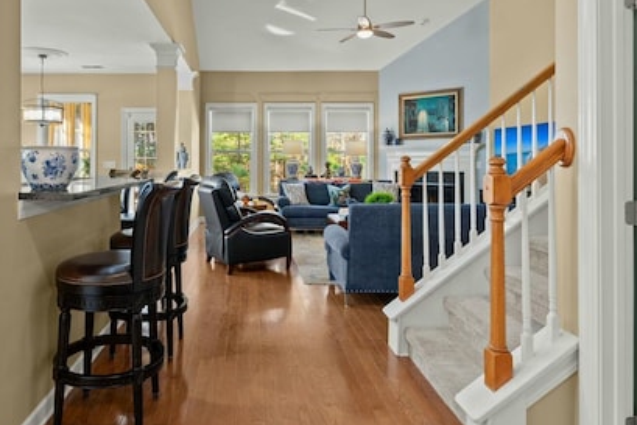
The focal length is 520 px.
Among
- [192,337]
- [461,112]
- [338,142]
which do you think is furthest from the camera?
[338,142]

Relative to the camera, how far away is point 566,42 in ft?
7.03

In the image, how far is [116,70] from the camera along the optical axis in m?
8.12

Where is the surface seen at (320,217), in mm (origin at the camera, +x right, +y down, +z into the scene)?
(-5, 63, 8305)

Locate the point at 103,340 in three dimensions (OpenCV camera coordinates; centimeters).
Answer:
(-111, 66, 261)

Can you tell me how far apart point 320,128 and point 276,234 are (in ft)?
16.4

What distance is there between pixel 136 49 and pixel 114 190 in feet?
12.4

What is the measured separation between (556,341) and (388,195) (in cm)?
309

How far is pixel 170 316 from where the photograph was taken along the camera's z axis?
3053mm

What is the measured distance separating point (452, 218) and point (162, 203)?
273 centimetres

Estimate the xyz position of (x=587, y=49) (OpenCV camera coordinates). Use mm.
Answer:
(953, -591, 1981)

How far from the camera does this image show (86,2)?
412 cm

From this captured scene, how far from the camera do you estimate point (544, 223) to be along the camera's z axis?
339cm

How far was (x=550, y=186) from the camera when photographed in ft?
7.37

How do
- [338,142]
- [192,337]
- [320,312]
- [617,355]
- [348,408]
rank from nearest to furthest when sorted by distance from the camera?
1. [617,355]
2. [348,408]
3. [192,337]
4. [320,312]
5. [338,142]

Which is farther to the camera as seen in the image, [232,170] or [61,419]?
[232,170]

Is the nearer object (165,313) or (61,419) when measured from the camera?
(61,419)

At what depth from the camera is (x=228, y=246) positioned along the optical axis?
216 inches

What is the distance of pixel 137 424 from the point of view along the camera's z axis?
221cm

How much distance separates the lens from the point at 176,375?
2914 mm

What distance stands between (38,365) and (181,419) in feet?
2.30

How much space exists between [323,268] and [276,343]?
2373 millimetres

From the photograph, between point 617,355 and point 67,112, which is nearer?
point 617,355
